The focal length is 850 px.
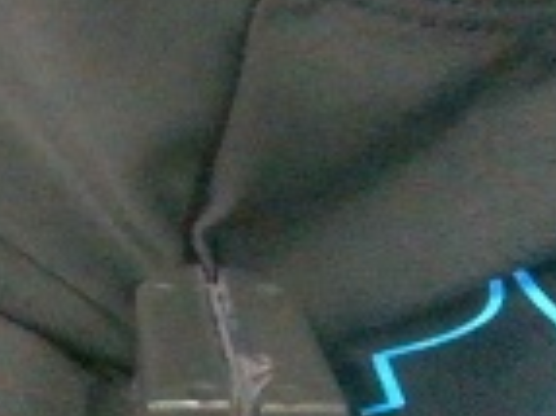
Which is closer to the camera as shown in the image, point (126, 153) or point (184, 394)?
point (184, 394)

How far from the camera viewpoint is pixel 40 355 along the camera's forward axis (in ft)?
0.400

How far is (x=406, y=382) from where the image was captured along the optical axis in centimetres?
10.8

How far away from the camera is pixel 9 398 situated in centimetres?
11.1

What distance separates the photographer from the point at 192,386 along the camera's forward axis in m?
0.079

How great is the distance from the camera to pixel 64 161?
10.7 centimetres

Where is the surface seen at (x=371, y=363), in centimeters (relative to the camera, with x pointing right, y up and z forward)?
(1.2, -2.0, 11.3)

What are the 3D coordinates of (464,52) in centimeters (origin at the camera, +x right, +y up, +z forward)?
(2.1, 1.8, 10.7)

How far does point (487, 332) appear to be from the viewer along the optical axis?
4.56 inches

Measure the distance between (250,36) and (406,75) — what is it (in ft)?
0.063

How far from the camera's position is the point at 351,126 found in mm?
107

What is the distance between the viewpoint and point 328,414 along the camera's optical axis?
78mm

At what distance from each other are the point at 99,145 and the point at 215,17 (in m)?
0.021

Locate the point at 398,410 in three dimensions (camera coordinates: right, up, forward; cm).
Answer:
(1.4, -2.4, 10.3)

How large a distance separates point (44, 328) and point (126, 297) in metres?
0.014

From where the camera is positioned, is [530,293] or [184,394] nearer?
[184,394]

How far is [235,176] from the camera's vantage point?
10.8cm

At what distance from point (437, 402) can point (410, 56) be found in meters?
0.041

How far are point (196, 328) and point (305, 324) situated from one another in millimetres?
12

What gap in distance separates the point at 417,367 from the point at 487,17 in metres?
0.043
